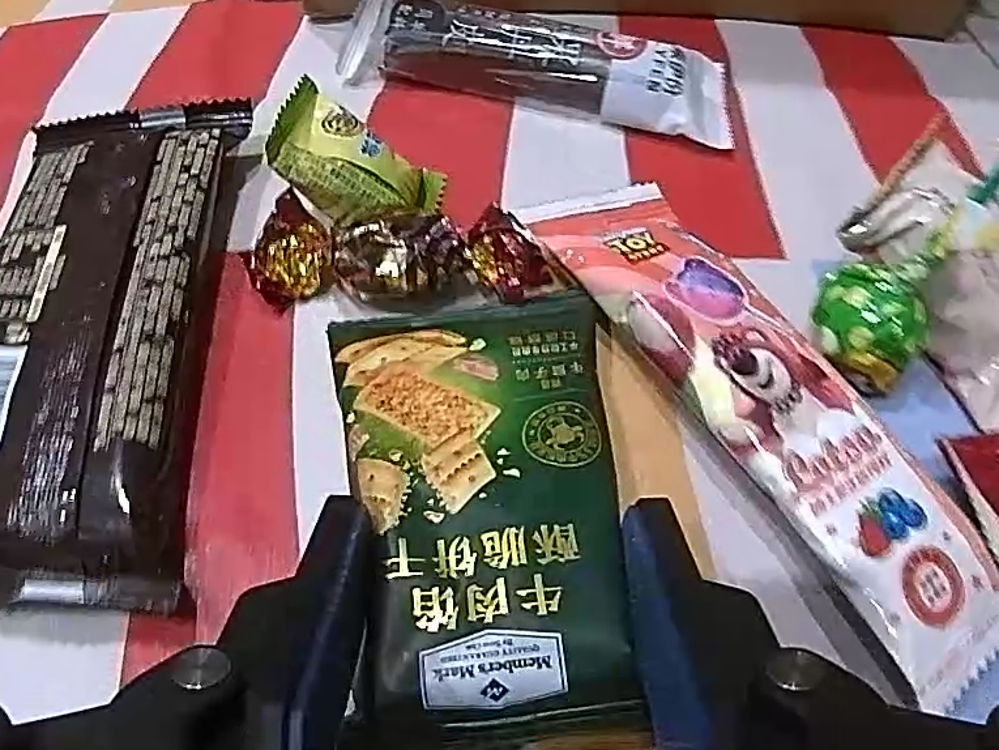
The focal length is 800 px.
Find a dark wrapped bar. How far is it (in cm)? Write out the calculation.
Location: (546, 62)
Endpoints: (352, 30), (727, 101)
Size in the image = √((727 − 352)² + (101 − 30)²) = 382 px
Real size ≈ 10.6 cm
Distance = focal length × real size ÷ size in the image = 800 × 10.6 ÷ 382 = 22.2 cm
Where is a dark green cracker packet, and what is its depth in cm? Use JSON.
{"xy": [487, 486], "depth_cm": 12.5}
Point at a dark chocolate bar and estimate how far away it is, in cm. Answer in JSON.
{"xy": [76, 354], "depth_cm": 13.6}
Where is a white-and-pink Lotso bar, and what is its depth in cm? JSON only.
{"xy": [793, 421], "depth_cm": 13.6}
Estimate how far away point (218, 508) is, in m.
0.136
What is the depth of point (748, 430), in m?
0.134
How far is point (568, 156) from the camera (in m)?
0.198
